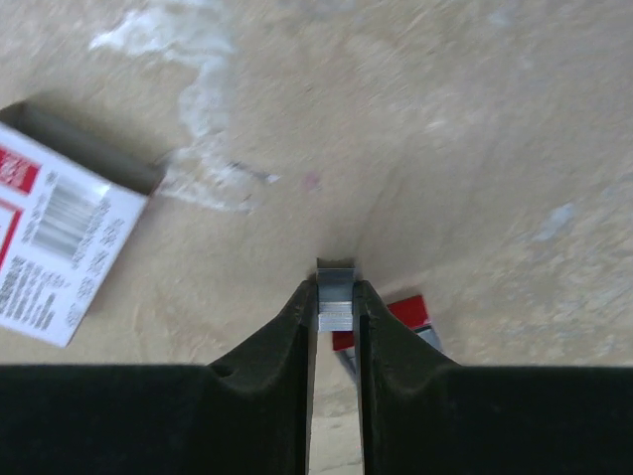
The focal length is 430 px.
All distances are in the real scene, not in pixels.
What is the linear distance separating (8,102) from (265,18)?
0.069 metres

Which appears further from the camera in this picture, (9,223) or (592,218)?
(592,218)

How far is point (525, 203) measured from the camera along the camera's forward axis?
134 millimetres

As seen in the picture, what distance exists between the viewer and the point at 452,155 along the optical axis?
124mm

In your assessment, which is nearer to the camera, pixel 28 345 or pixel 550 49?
pixel 550 49

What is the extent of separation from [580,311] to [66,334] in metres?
0.186

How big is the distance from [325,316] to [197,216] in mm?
56

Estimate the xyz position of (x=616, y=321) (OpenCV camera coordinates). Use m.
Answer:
(0.123, 0.034, 0.168)

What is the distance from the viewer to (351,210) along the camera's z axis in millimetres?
134

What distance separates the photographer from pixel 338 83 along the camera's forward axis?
0.367 feet

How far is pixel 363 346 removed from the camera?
9.2 cm

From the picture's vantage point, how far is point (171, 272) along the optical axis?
14.6 centimetres

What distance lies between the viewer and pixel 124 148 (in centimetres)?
12.0

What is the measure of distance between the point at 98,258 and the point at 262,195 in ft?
0.160

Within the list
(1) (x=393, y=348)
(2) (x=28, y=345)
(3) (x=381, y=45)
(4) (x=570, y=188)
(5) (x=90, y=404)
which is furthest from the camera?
(2) (x=28, y=345)

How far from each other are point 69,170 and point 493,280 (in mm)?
136

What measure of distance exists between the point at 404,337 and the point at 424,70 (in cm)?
6.8

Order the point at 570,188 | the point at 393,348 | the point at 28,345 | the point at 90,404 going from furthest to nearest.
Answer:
the point at 28,345 → the point at 570,188 → the point at 393,348 → the point at 90,404

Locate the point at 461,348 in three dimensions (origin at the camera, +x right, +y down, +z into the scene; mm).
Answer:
(60, 46, 174)

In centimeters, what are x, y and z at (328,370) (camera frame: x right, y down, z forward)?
(0.5, 5.5, 17.8)

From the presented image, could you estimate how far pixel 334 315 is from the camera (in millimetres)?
152

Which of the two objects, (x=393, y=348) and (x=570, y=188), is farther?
(x=570, y=188)

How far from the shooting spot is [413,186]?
0.425 feet
